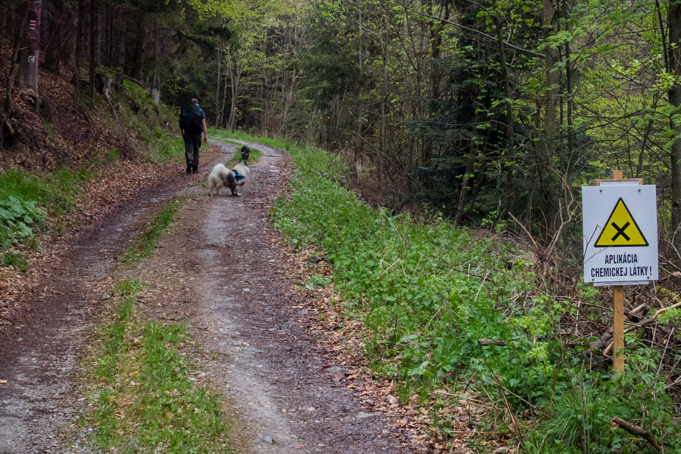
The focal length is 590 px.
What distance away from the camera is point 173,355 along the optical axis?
6297 mm

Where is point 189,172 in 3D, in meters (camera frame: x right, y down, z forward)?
(-4.76, -1.72, 18.49)

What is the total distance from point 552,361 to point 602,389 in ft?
1.90

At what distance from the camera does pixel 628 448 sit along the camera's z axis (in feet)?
12.7

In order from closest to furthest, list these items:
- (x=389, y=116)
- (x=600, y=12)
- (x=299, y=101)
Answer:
1. (x=600, y=12)
2. (x=389, y=116)
3. (x=299, y=101)

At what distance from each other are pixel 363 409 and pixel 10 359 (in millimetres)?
3797

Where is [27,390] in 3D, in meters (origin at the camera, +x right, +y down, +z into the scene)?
(-2.97, 1.55, 5.66)

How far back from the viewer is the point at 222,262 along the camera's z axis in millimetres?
9964

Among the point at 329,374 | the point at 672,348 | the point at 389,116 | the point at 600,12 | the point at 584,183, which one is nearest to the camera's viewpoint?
the point at 672,348

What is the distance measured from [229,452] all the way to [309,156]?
19.2 metres

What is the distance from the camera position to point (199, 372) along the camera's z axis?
6.04 meters

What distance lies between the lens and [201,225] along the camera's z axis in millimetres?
12064

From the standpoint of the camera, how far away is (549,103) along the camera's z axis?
11617 millimetres

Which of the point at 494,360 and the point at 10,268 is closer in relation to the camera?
the point at 494,360

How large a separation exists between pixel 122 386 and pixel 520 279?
165 inches

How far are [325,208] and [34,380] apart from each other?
7424 mm

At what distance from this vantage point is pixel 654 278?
13.5 ft

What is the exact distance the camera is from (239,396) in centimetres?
566

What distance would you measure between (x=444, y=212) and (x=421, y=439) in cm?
1082

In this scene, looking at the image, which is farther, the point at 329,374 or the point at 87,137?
the point at 87,137

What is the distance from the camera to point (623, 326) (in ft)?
14.3

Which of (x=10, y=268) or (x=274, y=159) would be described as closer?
(x=10, y=268)

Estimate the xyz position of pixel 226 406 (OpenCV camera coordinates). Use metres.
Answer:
(-1.04, 1.62, 5.42)
